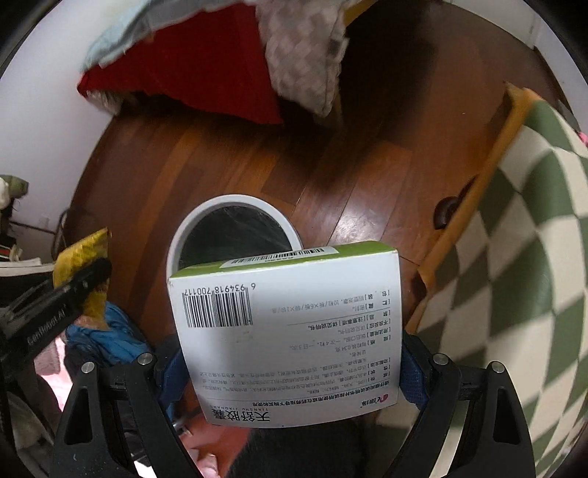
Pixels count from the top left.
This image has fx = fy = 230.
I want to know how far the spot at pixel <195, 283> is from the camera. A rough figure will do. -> 8 cm.
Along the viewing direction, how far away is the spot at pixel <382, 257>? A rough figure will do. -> 8 cm.
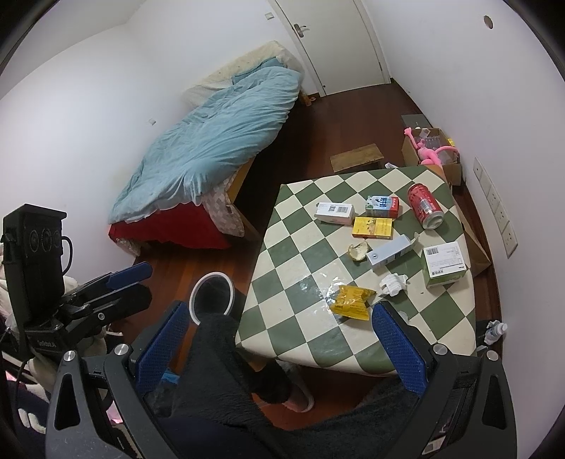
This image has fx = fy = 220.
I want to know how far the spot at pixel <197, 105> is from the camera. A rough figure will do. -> 241 cm.
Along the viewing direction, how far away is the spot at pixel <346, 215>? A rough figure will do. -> 53 cm.
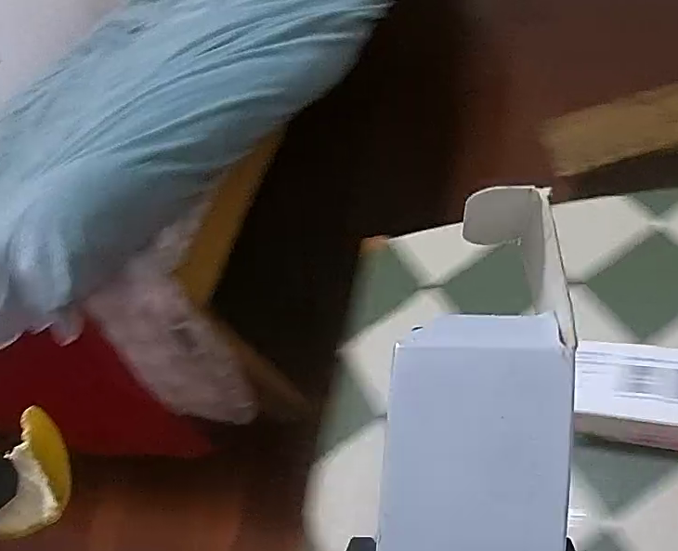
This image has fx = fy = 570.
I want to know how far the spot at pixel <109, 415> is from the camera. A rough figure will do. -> 94 cm.
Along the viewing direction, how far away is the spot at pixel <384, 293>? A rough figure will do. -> 45 cm.
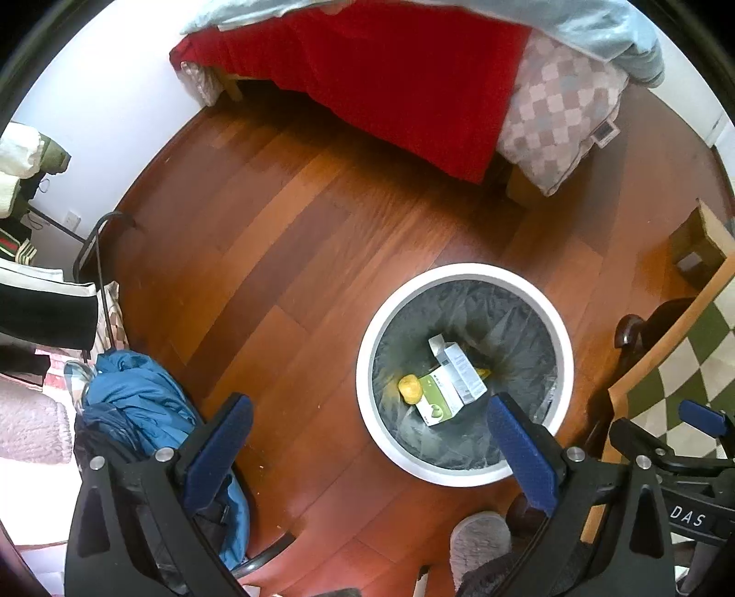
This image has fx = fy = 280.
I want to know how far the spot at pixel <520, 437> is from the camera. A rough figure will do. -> 8 cm.
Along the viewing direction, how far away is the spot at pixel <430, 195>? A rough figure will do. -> 63 cm.
